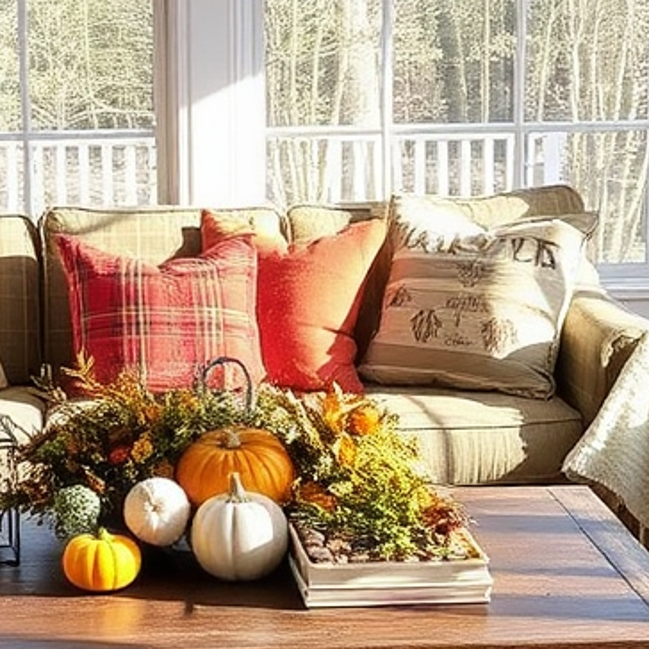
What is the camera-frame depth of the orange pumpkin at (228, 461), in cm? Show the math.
Opposite edges: (174, 472), (295, 469)
Real size across the view: about 19.7 cm
Size in the image = sqrt((295 - 174)^2 + (472 - 469)^2) = 121 px
Focal length: about 2220 px
Distance = focal length * real size / size in the image = 2220 * 19.7 / 121 = 361.4 cm
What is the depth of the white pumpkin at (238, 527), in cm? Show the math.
Opposite edges: (234, 472), (234, 582)
Real size across the view: about 17.3 cm
Size in the image = 582 - 472 = 110 px
Distance = focal length * real size / size in the image = 2220 * 17.3 / 110 = 349.1 cm
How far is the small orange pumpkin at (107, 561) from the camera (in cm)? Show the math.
Opposite edges: (61, 561), (142, 561)
Real size across the view: about 12.6 cm
Size in the image = 142 - 61 = 81 px
Distance = focal length * real size / size in the image = 2220 * 12.6 / 81 = 345.3 cm
